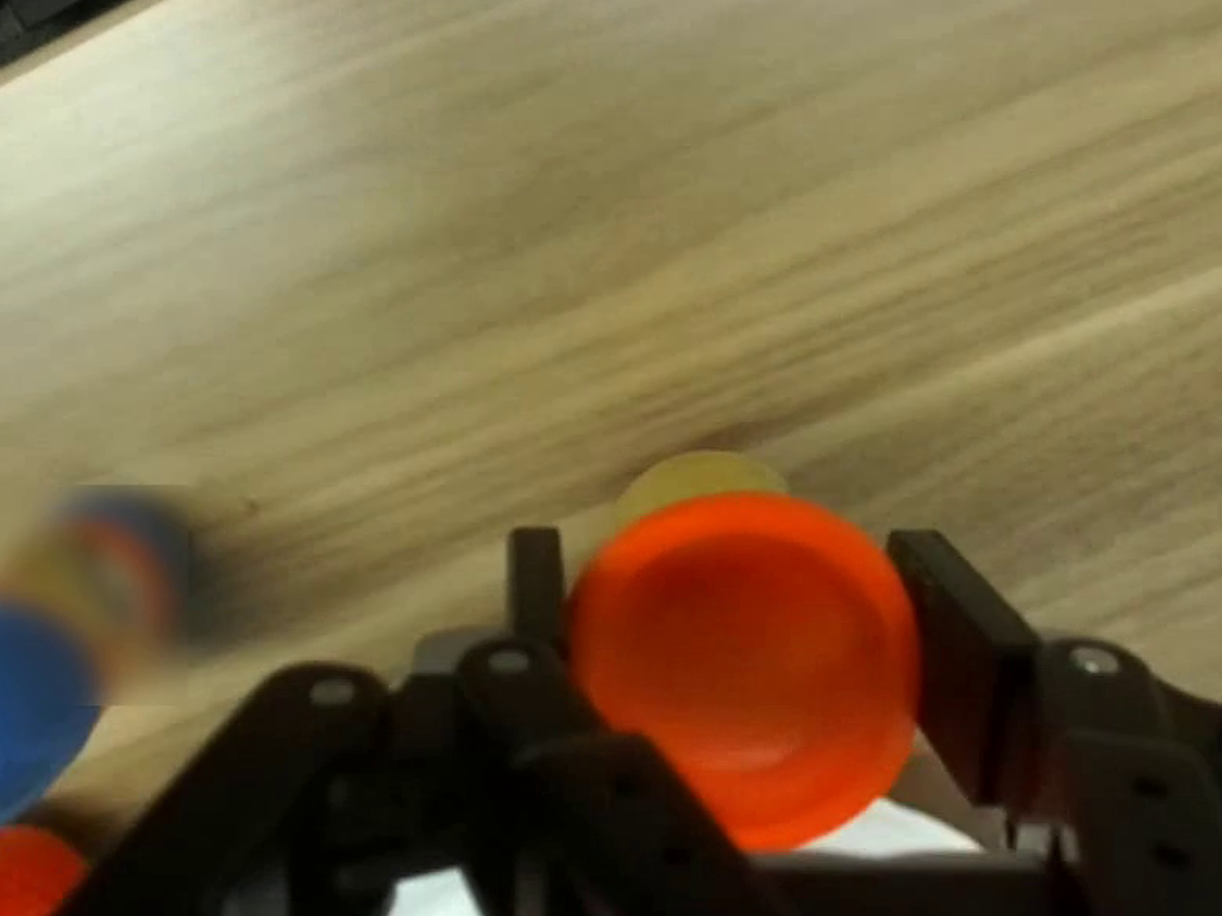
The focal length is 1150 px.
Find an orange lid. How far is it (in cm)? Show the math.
Position in the image: (741, 609)
Edges: (630, 526), (895, 777)
Apparent span = √((895 − 630)² + (777 − 526)²) = 365 px
Actual span ≈ 5.0 cm
Distance from the camera = focal length × actual span / apparent span = 1150 × 5.0 / 365 = 15.8 cm
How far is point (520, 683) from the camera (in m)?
0.121
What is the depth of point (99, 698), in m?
0.188
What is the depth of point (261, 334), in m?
0.221
